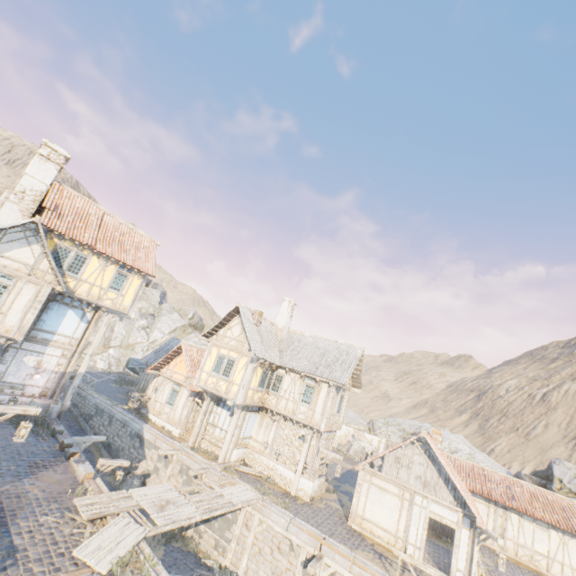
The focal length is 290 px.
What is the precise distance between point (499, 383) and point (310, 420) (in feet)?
240

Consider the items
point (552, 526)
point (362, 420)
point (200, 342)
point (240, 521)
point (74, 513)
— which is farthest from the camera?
point (200, 342)

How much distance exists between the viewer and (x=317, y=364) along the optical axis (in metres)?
20.1

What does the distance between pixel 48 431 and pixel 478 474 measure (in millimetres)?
29224

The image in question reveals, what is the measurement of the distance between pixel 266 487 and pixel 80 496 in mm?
10114

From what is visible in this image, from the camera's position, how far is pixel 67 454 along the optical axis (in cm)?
1317

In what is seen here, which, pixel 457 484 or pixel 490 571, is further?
pixel 490 571

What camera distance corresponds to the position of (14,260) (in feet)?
48.4

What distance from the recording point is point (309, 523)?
48.1 feet

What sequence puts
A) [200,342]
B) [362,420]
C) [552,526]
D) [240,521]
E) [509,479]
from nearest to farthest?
[240,521] → [552,526] → [509,479] → [362,420] → [200,342]

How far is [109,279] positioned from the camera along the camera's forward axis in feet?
60.1

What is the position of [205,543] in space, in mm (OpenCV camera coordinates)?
(-4381, 13573, 15320)

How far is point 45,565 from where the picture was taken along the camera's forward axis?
767 centimetres

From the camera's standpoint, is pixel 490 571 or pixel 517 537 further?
pixel 517 537

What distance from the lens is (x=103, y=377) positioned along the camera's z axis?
104 ft

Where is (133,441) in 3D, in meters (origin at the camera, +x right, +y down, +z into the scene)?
(-10.77, 10.71, 20.09)

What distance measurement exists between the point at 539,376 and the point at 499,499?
65253 millimetres

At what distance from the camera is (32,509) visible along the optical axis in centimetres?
945

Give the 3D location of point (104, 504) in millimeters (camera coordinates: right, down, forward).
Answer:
(-6628, 7833, 10422)

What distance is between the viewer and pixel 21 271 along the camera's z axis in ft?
49.0

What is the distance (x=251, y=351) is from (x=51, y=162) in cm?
1653

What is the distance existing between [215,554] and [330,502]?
7254 millimetres

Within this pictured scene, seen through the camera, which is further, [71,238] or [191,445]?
[191,445]
